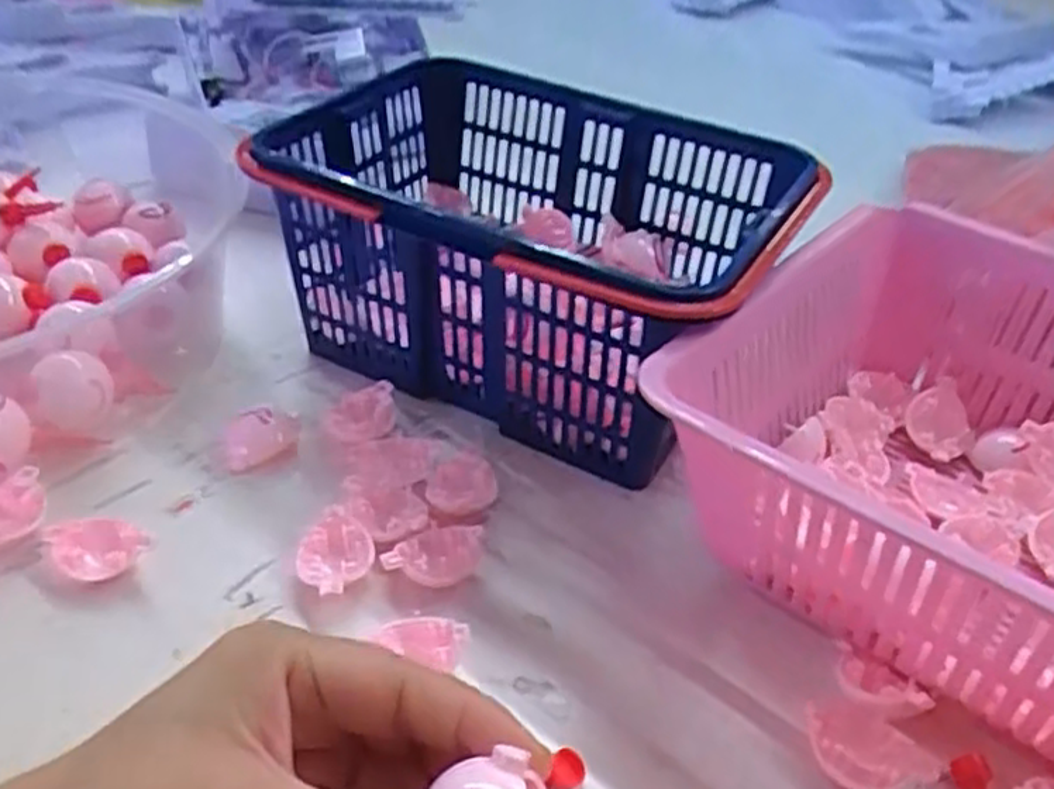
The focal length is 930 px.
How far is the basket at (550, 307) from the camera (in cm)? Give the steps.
Edges: (264, 126), (717, 319)
Real span ≈ 24.2 cm
Span in pixels = √((717 − 264)² + (319 − 126)²) = 492 px
Depth = focal length × real span ÷ span in pixels = 930 × 24.2 ÷ 492 = 45.7 cm
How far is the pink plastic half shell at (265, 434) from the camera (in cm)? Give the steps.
Edges: (223, 455), (296, 418)
Real span ≈ 3.6 cm
Span in pixels = √((296 − 223)² + (455 − 418)²) = 82 px
Depth = focal length × real span ÷ span in pixels = 930 × 3.6 ÷ 82 = 40.8 cm
